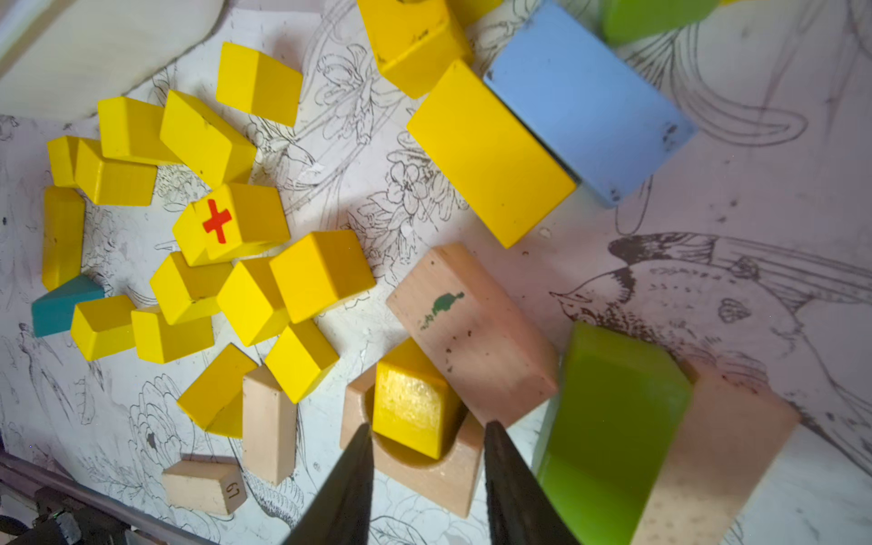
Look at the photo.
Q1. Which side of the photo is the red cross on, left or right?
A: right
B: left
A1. B: left

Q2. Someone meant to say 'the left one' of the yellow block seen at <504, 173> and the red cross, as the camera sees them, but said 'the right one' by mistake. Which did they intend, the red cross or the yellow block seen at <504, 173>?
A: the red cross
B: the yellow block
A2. A: the red cross

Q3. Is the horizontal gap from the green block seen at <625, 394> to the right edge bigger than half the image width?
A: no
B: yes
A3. A: no

